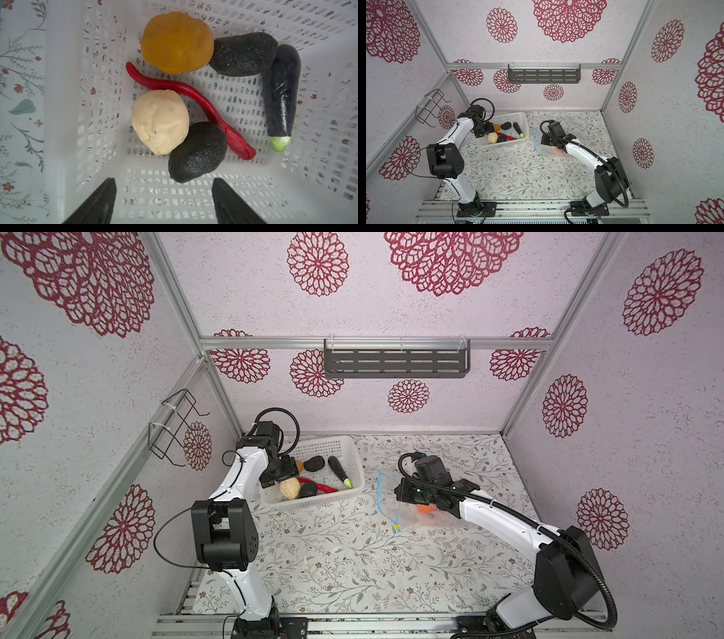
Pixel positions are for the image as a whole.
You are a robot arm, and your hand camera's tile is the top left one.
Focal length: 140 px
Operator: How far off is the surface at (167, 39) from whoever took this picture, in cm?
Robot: ~13.6 centimetres
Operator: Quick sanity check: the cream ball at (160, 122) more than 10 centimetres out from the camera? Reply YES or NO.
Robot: YES
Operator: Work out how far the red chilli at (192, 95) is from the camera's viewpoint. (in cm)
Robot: ~19.7 centimetres
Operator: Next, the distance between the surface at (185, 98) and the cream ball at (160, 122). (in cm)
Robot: ~8.5 centimetres
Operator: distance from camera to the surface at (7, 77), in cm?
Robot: ~15.2 centimetres
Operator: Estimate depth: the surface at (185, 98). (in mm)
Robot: ~214 millimetres
